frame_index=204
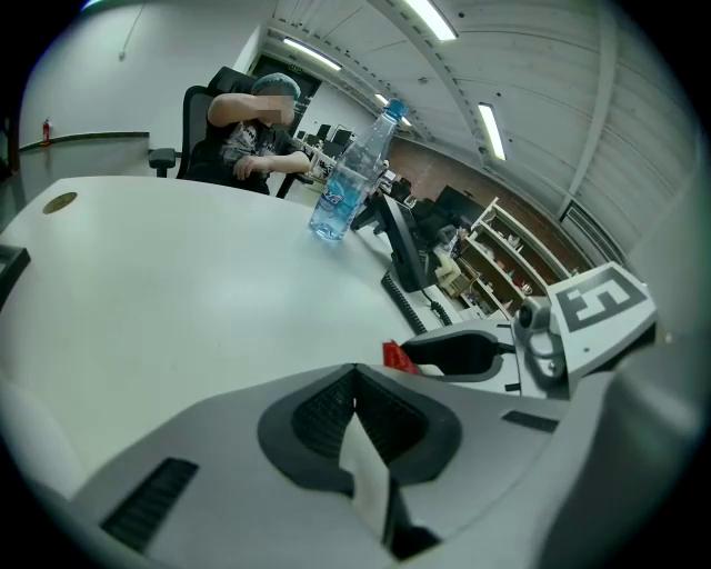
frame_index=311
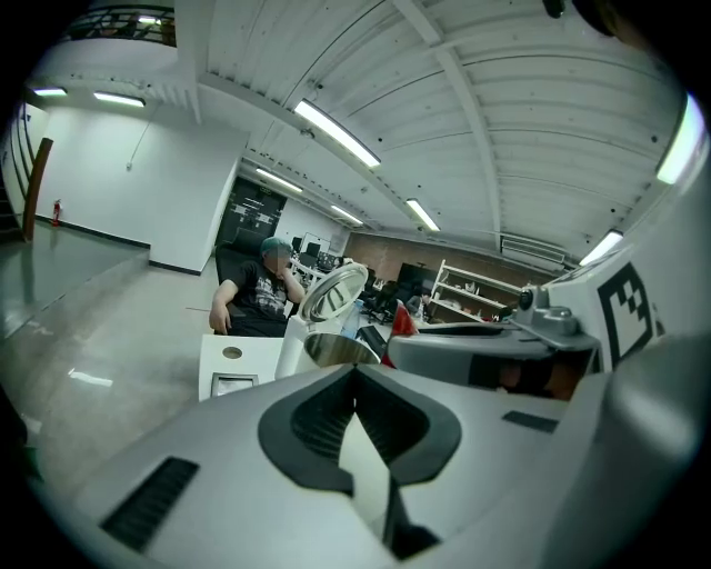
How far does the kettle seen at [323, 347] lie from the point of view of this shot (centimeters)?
Looks like 29.3 centimeters.

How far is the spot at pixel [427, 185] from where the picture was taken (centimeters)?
Estimated at 252.9 centimeters.

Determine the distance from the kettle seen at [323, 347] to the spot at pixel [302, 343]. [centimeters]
~3.9 centimeters

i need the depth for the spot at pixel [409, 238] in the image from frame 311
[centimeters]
492.3 centimeters from the camera.

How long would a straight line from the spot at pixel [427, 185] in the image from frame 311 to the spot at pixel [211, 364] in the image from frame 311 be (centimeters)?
Approximately 334.5 centimeters.

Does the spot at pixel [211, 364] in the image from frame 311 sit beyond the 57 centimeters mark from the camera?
no

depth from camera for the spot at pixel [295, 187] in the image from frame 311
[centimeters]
The camera is 361.8 centimeters from the spot at pixel [295, 187] in the image from frame 311.

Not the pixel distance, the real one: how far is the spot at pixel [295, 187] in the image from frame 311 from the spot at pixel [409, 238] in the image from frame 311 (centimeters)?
348.4 centimeters

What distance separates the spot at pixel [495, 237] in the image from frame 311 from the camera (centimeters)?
272.6 centimeters.

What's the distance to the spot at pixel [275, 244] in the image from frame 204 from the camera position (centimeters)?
19.9 centimeters, roughly.

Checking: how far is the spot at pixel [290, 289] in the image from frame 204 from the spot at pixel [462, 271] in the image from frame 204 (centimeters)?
Close to 356.9 centimeters.

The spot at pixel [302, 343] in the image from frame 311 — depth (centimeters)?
Its depth is about 28.9 centimeters.

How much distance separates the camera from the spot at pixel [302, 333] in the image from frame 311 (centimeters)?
That's 28.6 centimeters.

